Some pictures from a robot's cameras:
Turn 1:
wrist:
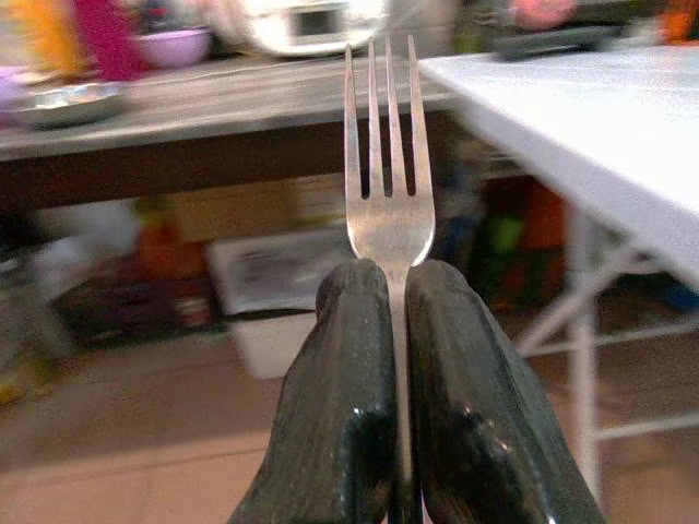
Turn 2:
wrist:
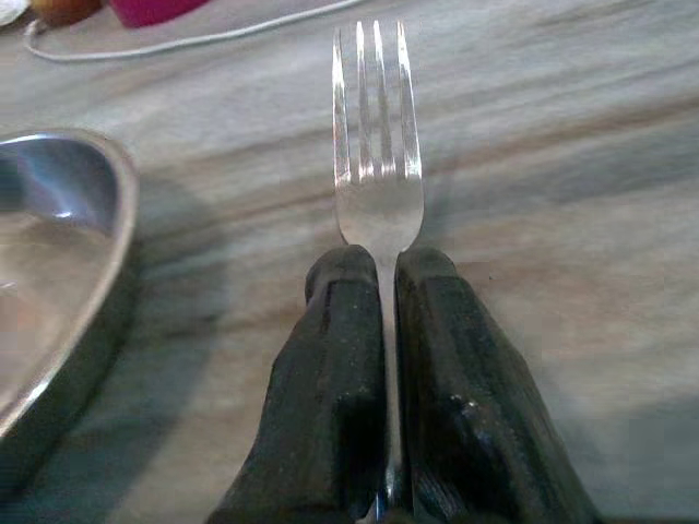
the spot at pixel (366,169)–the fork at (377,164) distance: 0.004 m
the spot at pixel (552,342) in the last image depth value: 0.089 m
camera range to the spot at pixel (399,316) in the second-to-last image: 0.095 m
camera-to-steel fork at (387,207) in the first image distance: 0.117 m
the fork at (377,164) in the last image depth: 0.140 m
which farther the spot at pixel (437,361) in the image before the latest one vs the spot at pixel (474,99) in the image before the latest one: The spot at pixel (474,99) in the image before the latest one
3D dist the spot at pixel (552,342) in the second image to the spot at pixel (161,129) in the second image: 0.187 m
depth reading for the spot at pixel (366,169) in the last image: 0.139 m
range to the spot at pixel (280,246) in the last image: 0.127 m
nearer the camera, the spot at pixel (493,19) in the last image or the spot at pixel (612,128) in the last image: The spot at pixel (612,128) in the last image
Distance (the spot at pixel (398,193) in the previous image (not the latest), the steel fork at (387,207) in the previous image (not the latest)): 0.005 m
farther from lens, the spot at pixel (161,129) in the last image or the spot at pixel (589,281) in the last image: The spot at pixel (161,129) in the last image
